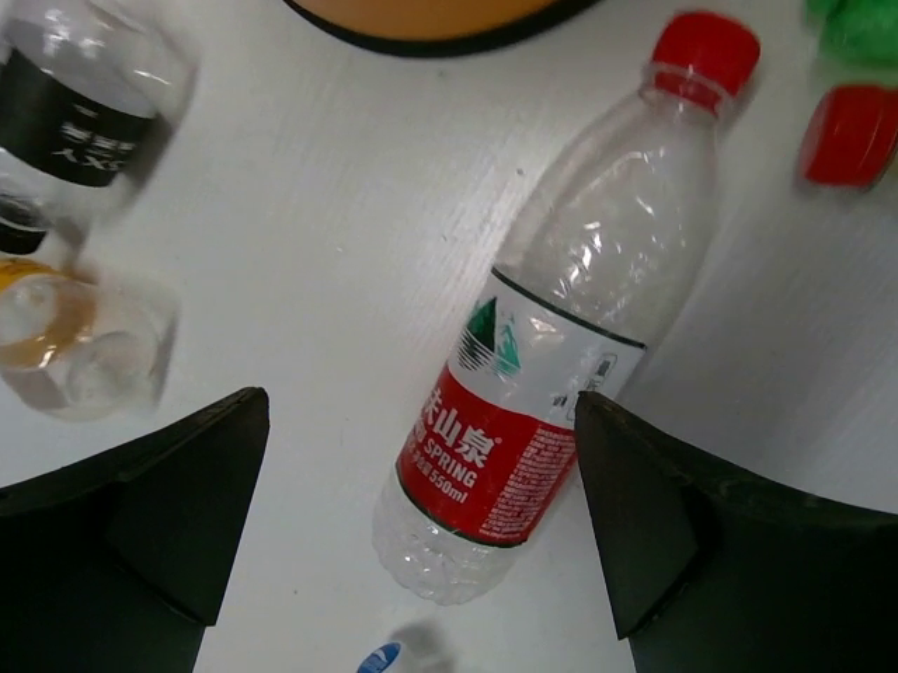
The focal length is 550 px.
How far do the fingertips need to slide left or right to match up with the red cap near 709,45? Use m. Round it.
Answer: right by 0.09 metres
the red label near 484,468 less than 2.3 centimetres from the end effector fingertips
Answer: nope
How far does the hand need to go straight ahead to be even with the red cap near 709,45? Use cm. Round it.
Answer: 9 centimetres
